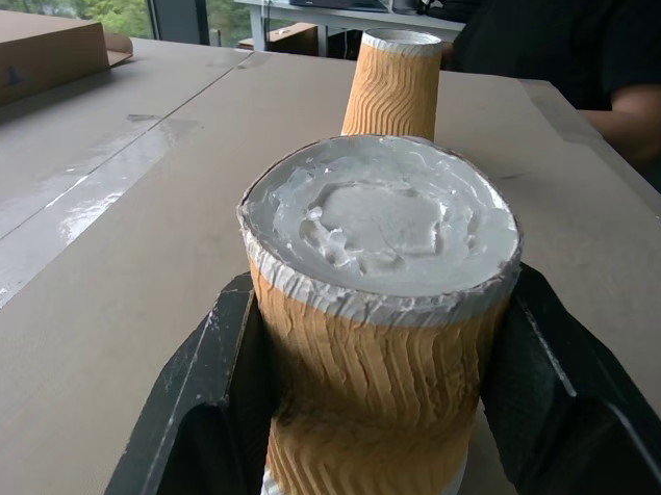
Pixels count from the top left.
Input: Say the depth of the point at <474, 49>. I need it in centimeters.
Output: Approximately 89.6cm.
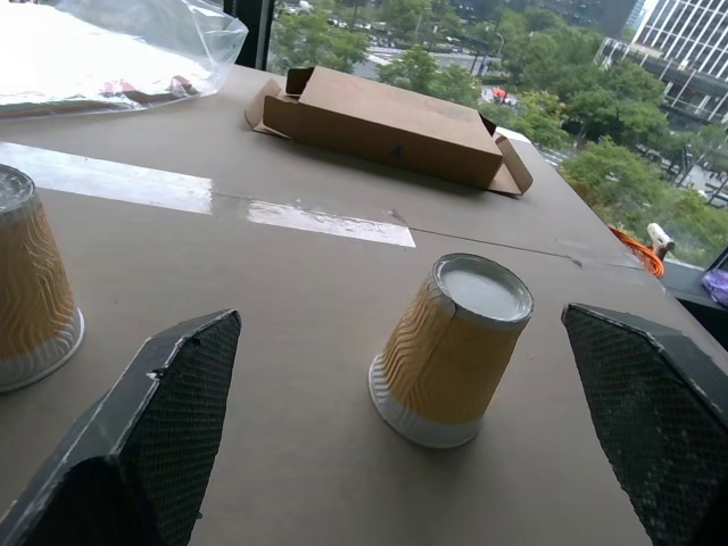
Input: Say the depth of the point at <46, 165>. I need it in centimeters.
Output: Approximately 34.8cm.
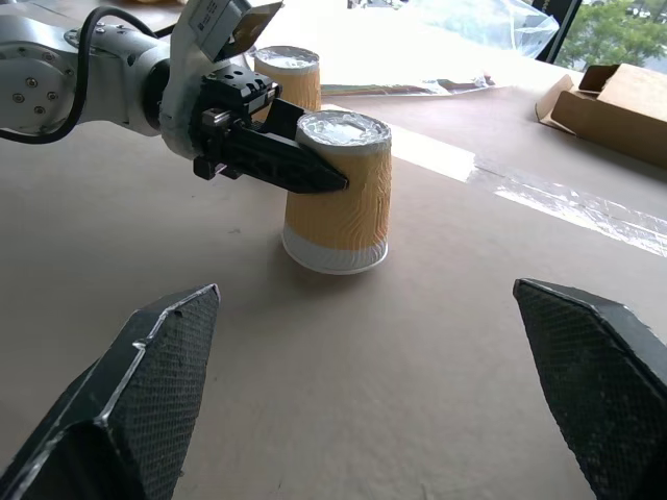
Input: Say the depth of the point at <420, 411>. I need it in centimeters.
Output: Approximately 21.0cm.
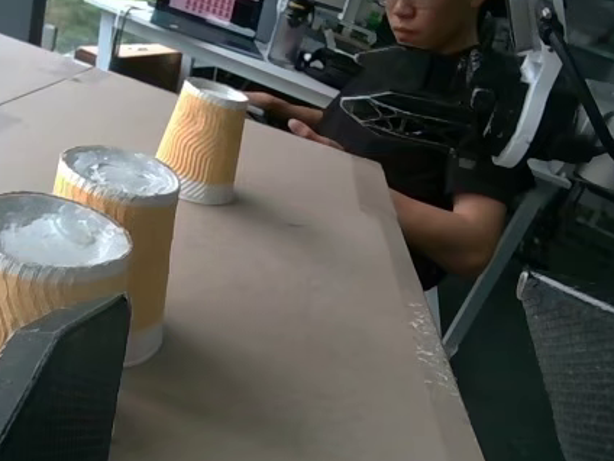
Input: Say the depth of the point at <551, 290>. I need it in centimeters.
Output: Approximately 9.4cm.
